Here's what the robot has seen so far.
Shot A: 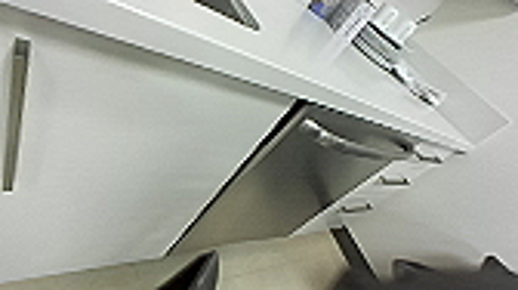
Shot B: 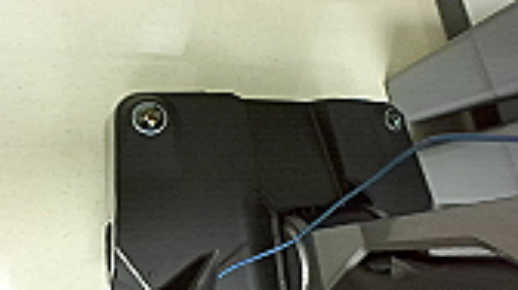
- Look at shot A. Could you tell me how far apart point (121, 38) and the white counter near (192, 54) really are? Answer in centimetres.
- 8.0 centimeters
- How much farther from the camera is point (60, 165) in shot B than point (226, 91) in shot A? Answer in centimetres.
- 17.3 centimeters
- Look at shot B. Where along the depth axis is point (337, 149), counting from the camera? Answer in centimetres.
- 57.5 centimeters
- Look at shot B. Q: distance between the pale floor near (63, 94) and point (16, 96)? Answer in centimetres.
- 9.1 centimeters
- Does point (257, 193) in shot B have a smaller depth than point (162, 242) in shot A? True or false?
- true
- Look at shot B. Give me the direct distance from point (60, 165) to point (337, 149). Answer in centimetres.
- 62.0 centimeters
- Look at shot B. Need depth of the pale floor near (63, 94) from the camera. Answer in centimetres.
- 67.6 centimeters
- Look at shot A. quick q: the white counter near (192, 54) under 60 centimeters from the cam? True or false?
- true
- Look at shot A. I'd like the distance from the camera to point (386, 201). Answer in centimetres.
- 148.0 centimeters
